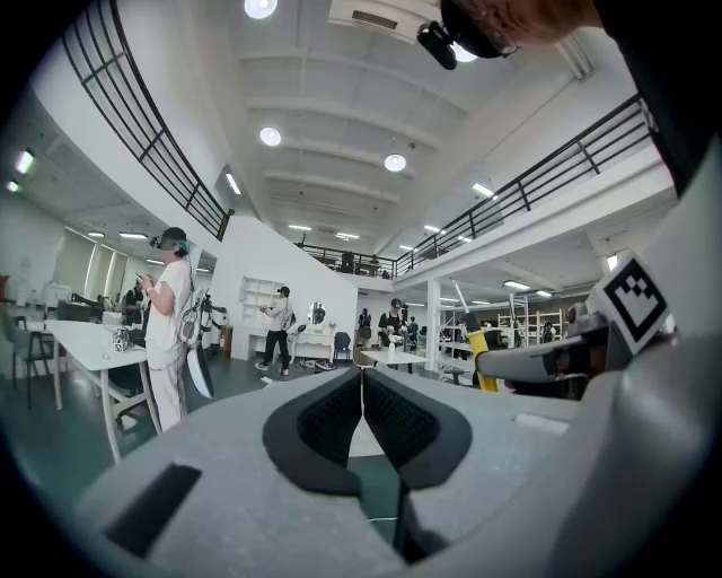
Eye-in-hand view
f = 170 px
Would pixel (460, 202) be more than 3 metres from the camera in this shot? yes
How far does the camera sit from pixel (291, 165)? Tell me briefly. 5.10 metres.
Give me the range from the camera to pixel (313, 218). Tell me briefly. 7.73 metres from the camera.
How far apart are pixel (349, 236) and pixel (291, 165) in real space, point to point? Tell me briefly. Around 4.05 metres, point to point.
What's the camera's distance to pixel (355, 224)? Tell me briefly. I'd say 8.03 metres.
what depth is pixel (261, 336) at
Tell me briefly. Roughly 3.85 metres.
Work out whether pixel (337, 336) or pixel (349, 236) is the more distant one. Tell me briefly. Pixel (349, 236) is the farther one.
